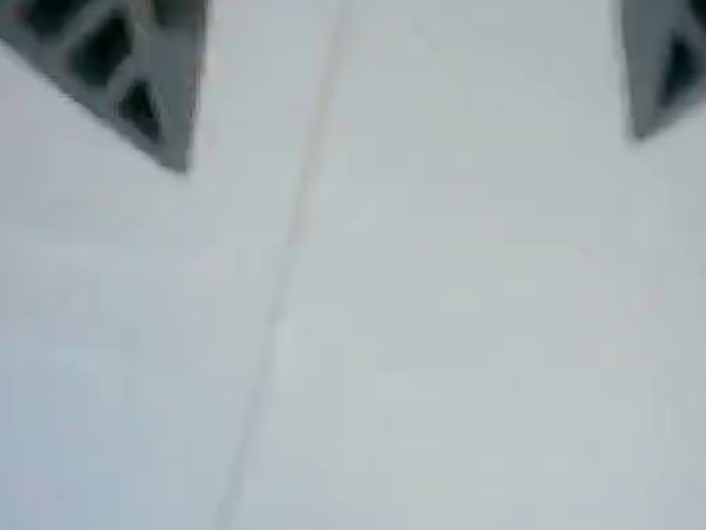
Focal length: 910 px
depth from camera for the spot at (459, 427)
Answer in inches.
about 11.4 inches

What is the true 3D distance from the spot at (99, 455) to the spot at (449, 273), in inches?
about 5.1 inches

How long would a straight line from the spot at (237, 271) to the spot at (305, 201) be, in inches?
about 1.4 inches

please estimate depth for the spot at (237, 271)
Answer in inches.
about 12.1 inches

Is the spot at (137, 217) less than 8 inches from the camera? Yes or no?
no

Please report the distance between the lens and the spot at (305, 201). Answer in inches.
about 12.5 inches

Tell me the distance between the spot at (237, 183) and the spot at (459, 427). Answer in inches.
about 4.4 inches

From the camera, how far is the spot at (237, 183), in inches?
about 12.4 inches

